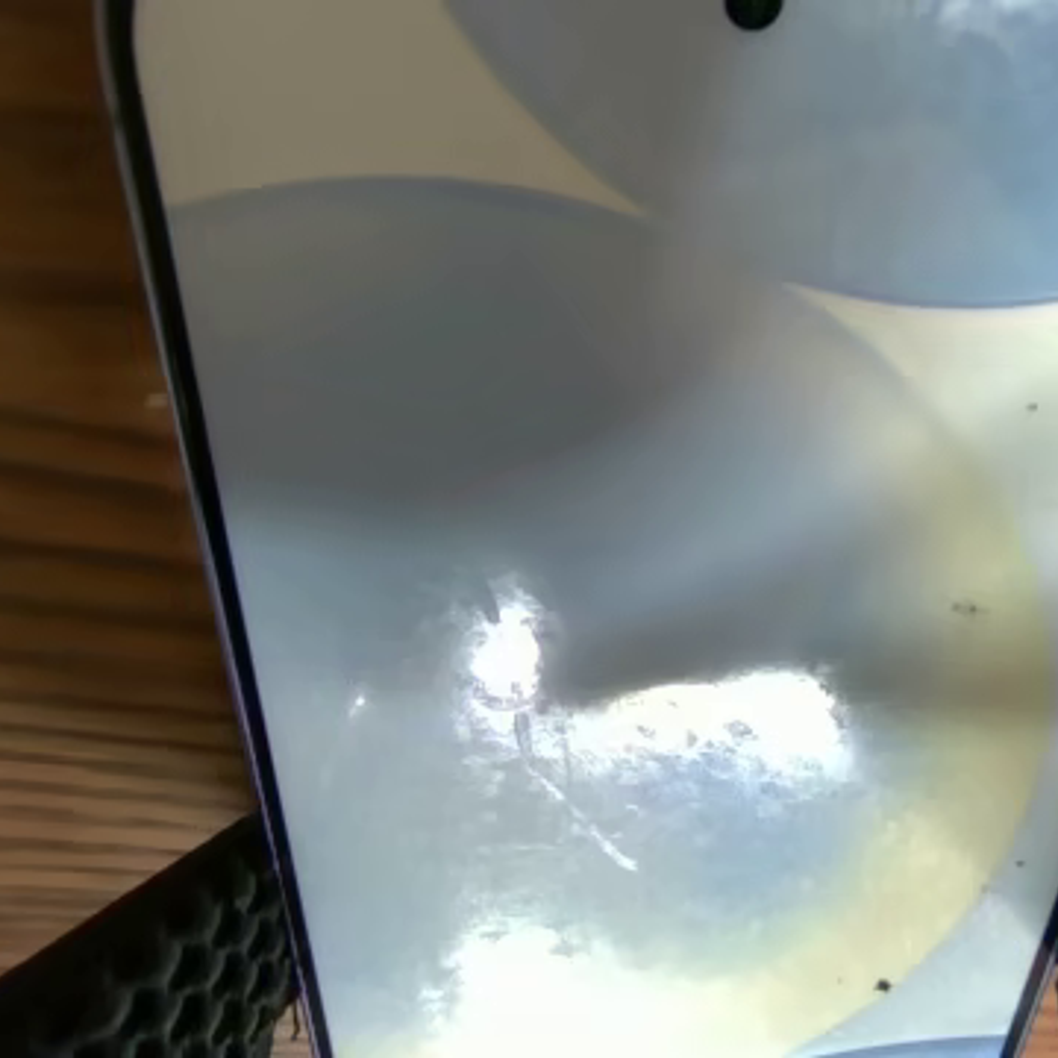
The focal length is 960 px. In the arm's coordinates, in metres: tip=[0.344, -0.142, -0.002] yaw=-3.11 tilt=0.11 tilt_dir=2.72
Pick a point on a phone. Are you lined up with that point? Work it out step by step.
Phone: at (718, 321)
Going straight down, the gripper lands at: (630, 864)
Error right in the picture: about 0.007 m
Error up in the picture: about 0.054 m
Picture right, in the arm's axes = (cos(yaw), sin(yaw)) = (cos(-3.11), sin(-3.11)) = (-1.000, -0.032)
Picture up, in the arm's axes = (-sin(yaw), cos(yaw)) = (0.032, -1.000)
Move = error right * picture right + error up * picture up = 0.007 * (-1.000, -0.032) + 0.054 * (0.032, -1.000) = (-0.005, -0.054) m
Goal = tip + move = (0.344, -0.142) + (-0.005, -0.054) = (0.339, -0.196) m
Length of the move = sqrt((-0.005)^2 + (-0.054)^2) = 0.054 m
Lined up (within 0.02 m)? 0.054 >= 0.02, so no
